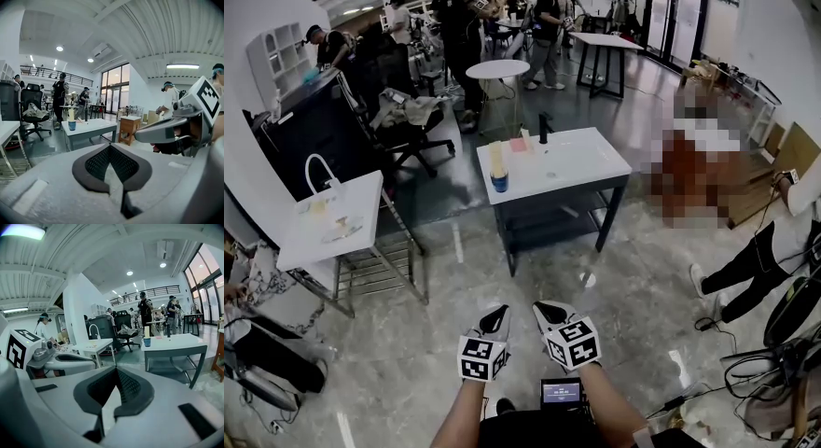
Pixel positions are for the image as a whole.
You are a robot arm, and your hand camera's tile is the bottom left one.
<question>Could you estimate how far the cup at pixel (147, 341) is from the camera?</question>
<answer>58.1 cm</answer>
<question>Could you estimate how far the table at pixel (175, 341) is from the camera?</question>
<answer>52.1 cm</answer>
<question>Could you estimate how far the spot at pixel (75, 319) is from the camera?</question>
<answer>133.5 cm</answer>
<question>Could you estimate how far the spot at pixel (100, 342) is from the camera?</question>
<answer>114.7 cm</answer>
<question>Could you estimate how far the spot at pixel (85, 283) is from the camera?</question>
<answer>255.2 cm</answer>
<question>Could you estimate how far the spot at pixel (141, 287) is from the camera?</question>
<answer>511.1 cm</answer>
